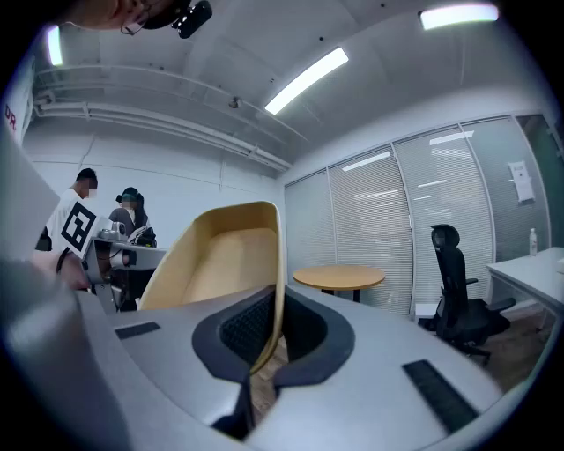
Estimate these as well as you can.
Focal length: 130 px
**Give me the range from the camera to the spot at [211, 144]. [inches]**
Approximately 75.5in.

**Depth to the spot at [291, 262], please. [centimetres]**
The spot at [291, 262] sits about 265.8cm away.

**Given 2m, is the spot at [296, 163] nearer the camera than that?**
No.

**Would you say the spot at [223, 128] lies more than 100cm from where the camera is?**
Yes.

